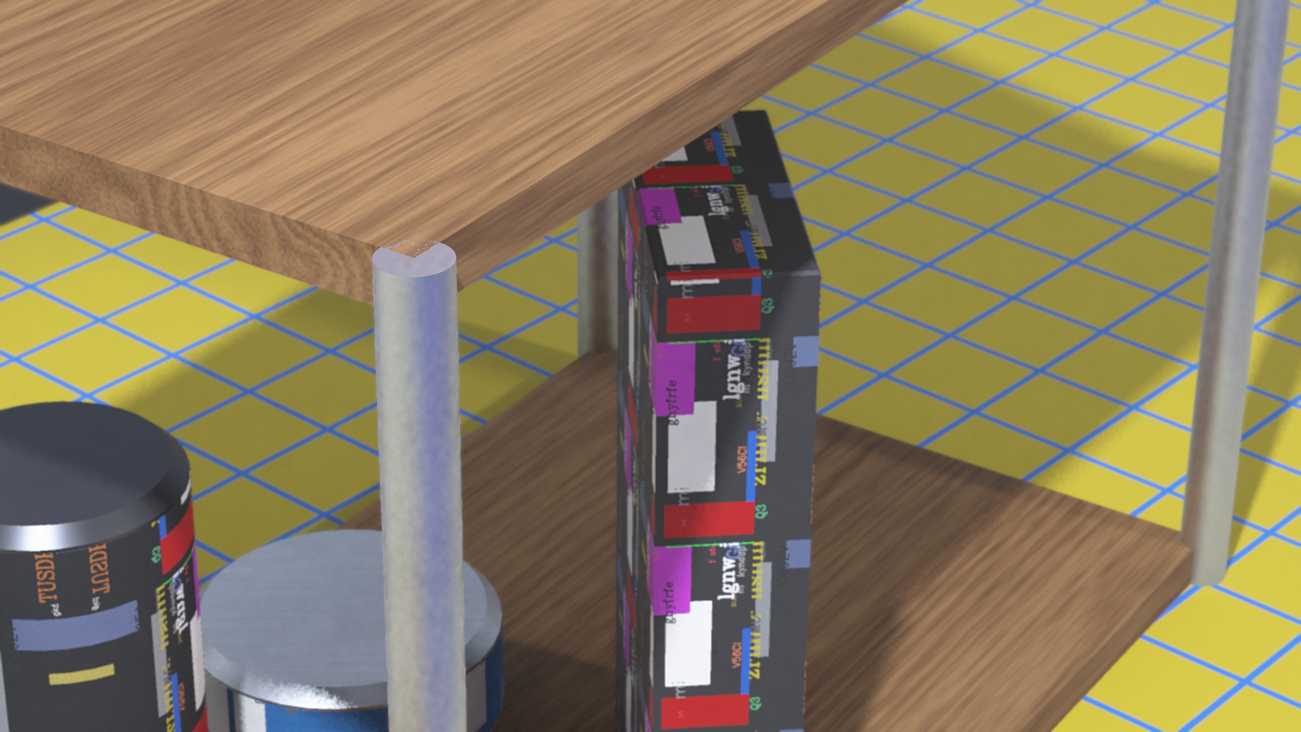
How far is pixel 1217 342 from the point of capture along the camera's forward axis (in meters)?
0.922

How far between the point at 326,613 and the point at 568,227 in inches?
13.23

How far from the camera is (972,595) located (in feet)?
3.061

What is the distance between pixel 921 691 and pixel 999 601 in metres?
0.053

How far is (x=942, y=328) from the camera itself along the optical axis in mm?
1103

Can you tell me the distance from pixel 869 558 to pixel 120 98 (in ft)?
1.279

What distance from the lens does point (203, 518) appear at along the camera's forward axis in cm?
98.9

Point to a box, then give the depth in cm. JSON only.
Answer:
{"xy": [715, 437], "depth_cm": 73.6}

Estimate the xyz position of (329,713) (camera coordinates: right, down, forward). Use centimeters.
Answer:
(-8.3, 9.0, 82.7)

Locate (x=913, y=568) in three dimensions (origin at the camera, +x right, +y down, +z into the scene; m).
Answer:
(0.077, 0.060, 0.946)

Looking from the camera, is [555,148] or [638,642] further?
[638,642]

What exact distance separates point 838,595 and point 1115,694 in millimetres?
85

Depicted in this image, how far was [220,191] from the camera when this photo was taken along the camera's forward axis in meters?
0.579

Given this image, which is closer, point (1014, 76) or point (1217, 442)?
point (1217, 442)

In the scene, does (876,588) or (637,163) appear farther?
(876,588)

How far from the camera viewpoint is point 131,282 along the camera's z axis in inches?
44.35

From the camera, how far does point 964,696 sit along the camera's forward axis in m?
0.889

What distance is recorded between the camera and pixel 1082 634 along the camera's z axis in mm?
916
